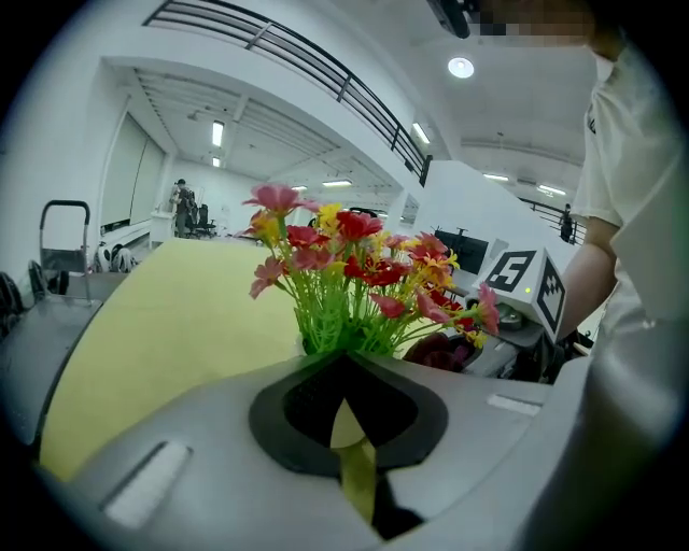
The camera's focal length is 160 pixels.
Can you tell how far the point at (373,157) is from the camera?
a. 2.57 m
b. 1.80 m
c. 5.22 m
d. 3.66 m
a
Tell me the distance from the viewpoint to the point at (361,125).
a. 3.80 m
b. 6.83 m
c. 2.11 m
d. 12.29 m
c
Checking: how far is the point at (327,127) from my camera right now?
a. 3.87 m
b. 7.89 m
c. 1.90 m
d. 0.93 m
c
